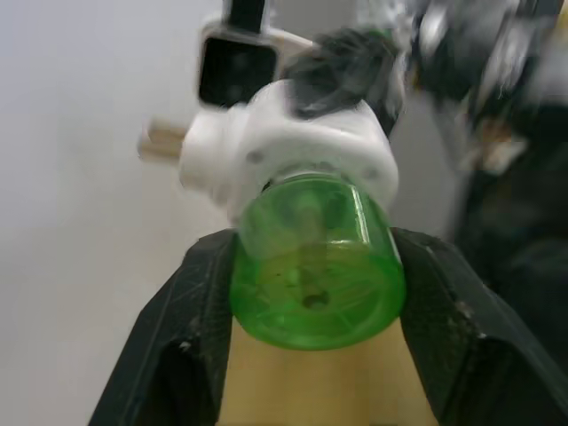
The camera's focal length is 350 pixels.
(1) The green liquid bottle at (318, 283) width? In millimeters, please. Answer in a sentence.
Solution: From the image, the width of the green liquid bottle at (318, 283) is estimated at 39 millimeters.
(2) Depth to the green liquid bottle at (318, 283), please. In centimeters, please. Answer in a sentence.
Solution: Along the camera's viewing axis, the green liquid bottle at (318, 283) is 8.1 centimeters out.
